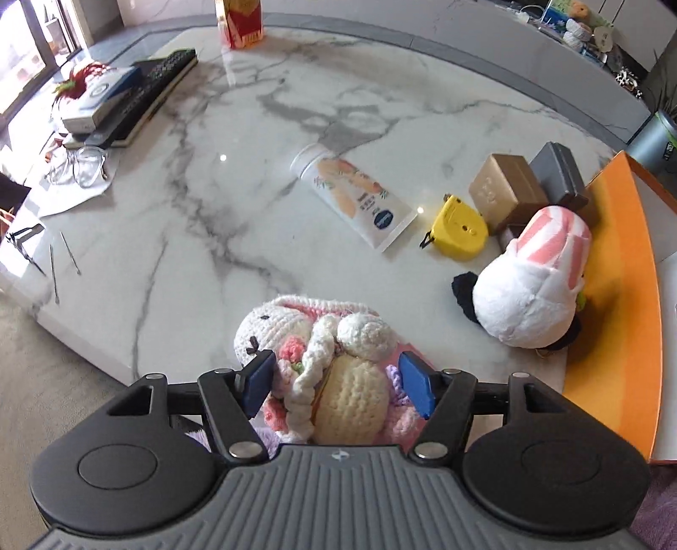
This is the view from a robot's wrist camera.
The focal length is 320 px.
[request] Not the pixel distance, the real one: how far is the yellow tape measure at pixel (461, 229) from the brown box at pixel (505, 191) in metres? Digits only.
[reply] 0.054
[request] Estimate how far the lotion tube at pixel (355, 199) lies from the grey case at pixel (558, 171) in the physical scene. (Unit: metres) Digits only.
[reply] 0.202
[request] Which sits in front relative to the camera, the surface at (475, 503) or the brown box at pixel (505, 191)?
[reply] surface at (475, 503)
[request] distance camera the lotion tube at pixel (355, 199)
(Unit: metres) Digits only.
[reply] 0.262
[request] which one closer to camera, the surface at (538, 343) or the yellow tape measure at pixel (461, 229)?
[reply] surface at (538, 343)
